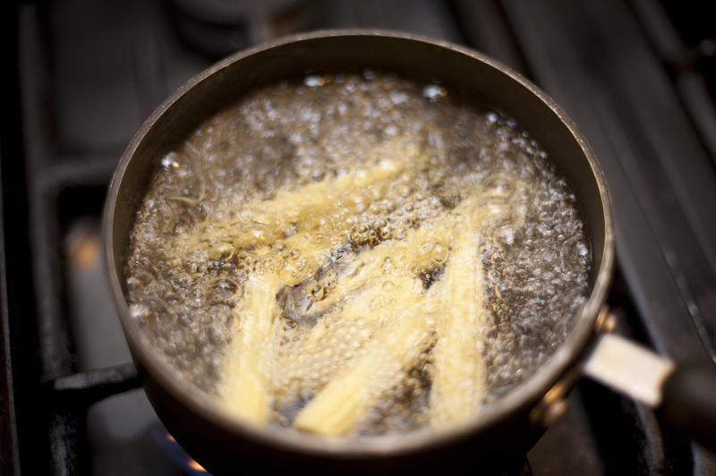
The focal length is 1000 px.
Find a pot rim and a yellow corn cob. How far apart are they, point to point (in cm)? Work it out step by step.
Pot rim: pixel (367, 444), depth ≈ 30.5 cm
Yellow corn cob: pixel (458, 336), depth ≈ 35.9 cm
Difference in the image plane ≈ 4.3 cm
Depth difference = 35.9 - 30.5 = 5.4 cm
Straight-line distance = sqrt(difference in the image plane^2 + depth difference^2) = sqrt(4.3^2 + 5.4^2) = 6.9 cm
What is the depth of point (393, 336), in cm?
35.9
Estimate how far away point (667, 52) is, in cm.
51.5
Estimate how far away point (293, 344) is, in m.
0.360
